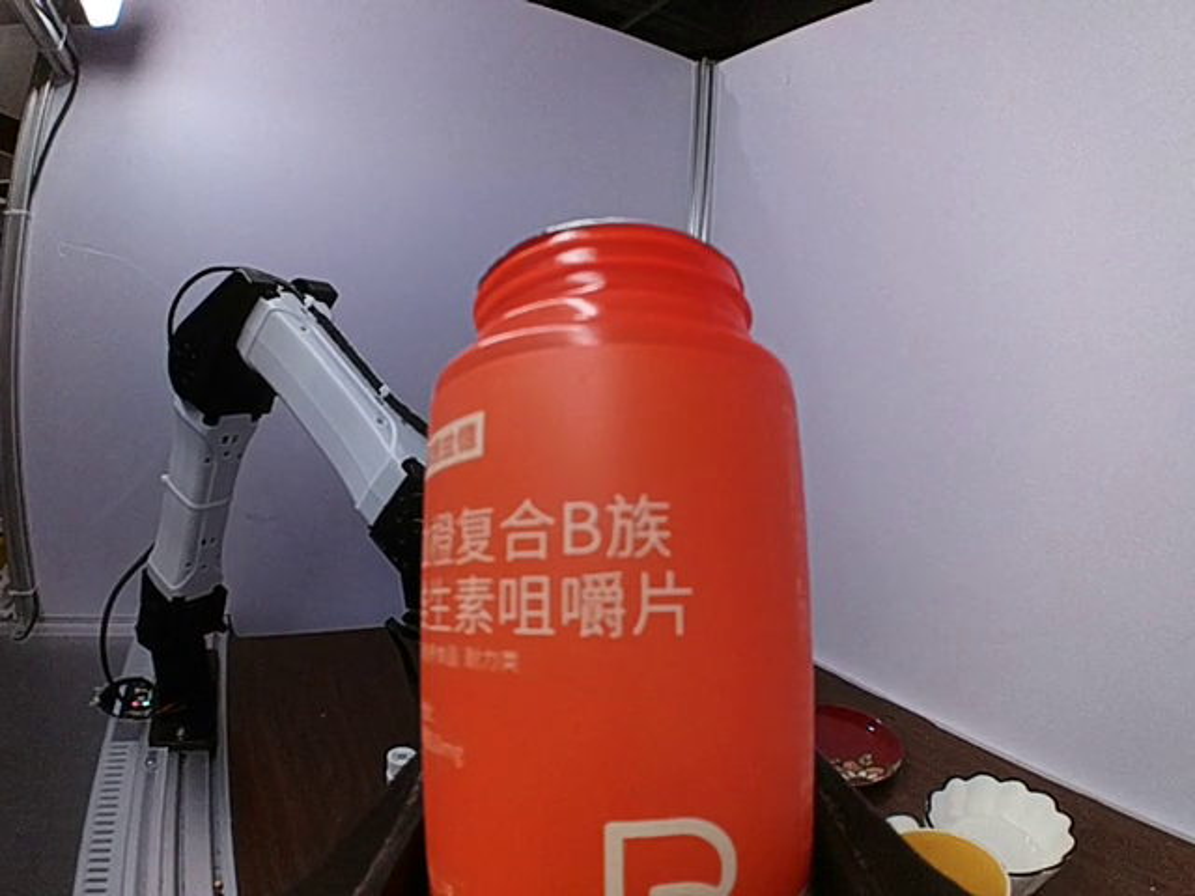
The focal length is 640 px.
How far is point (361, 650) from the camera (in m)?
0.720
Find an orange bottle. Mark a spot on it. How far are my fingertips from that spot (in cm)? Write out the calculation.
Where the fingertips would meet: pixel (616, 783), depth ~ 9.2 cm
Orange bottle: pixel (620, 663), depth ~ 5.9 cm
Forward = object depth - fingertip depth = 5.9 - 9.2 = -3.3 cm
Right of the fingertips ~ 0.0 cm
Down from the fingertips ~ -3.3 cm
Distance = sqrt(forward**2 + right**2 + down**2) = sqrt((-3.3)**2 + 0.0**2 + (-3.3)**2) = 4.7 cm
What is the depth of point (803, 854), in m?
0.064
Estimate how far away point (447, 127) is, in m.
0.785
